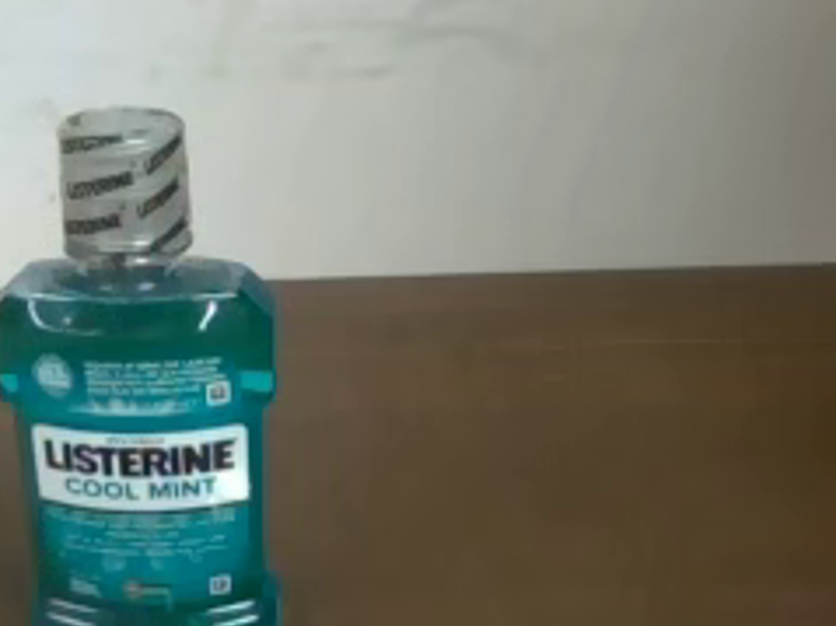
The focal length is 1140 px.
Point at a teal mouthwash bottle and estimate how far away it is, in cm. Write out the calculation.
Location: (134, 323)
Opposite edges: (13, 403), (271, 400)
Span in the image = √((271 - 13)² + (403 - 400)²) = 258 px
Physical span ≈ 6.8 cm
Depth = focal length × physical span / span in the image = 1140 × 6.8 / 258 = 30.0 cm
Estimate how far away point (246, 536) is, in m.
0.323
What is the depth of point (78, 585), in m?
0.328
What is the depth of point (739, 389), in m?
0.515
